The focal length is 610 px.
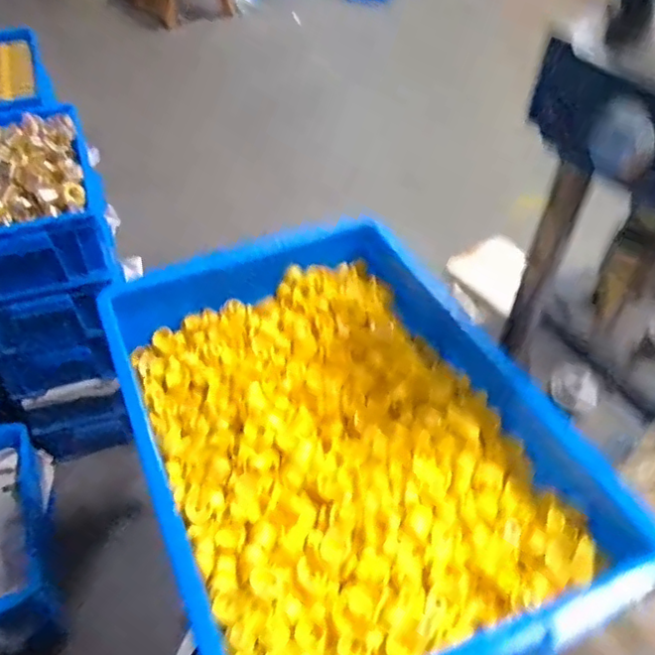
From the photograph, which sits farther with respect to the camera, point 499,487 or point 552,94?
point 499,487

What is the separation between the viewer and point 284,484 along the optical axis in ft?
1.84

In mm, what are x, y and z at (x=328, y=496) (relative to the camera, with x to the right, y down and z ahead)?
(0, 158, 564)

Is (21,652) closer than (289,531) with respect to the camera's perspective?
No

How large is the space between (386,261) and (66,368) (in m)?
0.68

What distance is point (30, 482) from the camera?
3.425 feet

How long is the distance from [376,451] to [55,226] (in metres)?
0.61

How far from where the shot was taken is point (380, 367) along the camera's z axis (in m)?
0.66

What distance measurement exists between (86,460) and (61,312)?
1.240ft

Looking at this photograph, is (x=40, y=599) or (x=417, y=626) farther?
(x=40, y=599)

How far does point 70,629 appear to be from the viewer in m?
1.03

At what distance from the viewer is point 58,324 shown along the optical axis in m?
1.02

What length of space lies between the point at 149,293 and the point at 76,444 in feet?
2.21

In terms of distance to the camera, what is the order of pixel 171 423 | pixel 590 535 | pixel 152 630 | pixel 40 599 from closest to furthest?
1. pixel 590 535
2. pixel 171 423
3. pixel 40 599
4. pixel 152 630

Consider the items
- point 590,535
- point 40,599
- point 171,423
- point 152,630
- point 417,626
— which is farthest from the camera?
point 152,630

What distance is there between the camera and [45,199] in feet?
2.88

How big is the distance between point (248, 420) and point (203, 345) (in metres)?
0.12

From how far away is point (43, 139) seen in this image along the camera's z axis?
0.98 m

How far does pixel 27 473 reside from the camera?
103.6 centimetres

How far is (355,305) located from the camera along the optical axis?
723 millimetres

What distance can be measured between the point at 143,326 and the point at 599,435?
1.636 ft

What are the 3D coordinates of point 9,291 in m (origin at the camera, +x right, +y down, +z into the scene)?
(-0.508, -0.058, 0.924)

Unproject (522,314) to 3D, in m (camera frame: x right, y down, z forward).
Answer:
(0.196, -0.013, 0.646)
